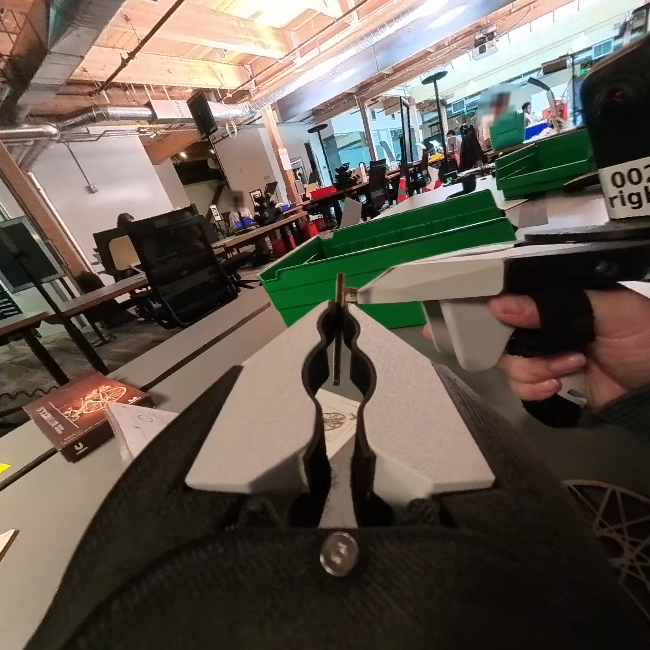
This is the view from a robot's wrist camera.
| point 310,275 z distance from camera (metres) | 0.37 |
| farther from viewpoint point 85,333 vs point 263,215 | point 85,333 |
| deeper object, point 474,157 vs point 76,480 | point 474,157 |
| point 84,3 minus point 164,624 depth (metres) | 2.66 |
